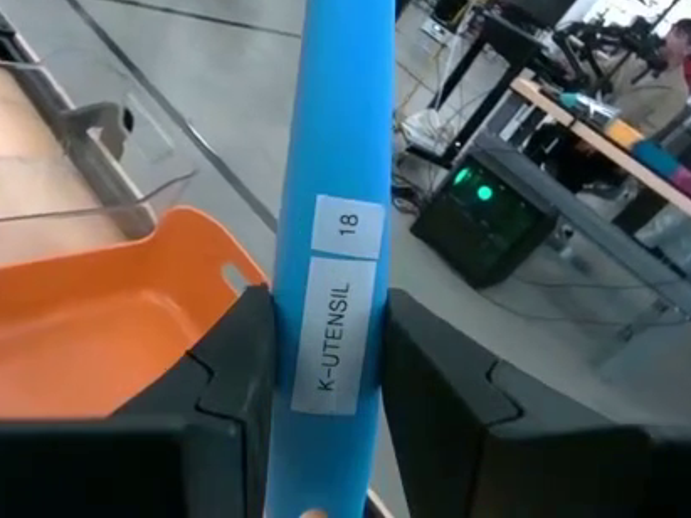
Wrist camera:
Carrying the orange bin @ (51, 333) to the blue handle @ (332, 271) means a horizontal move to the right in the frame.
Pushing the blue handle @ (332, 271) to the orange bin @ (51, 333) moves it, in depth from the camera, farther
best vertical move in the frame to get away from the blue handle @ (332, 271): down
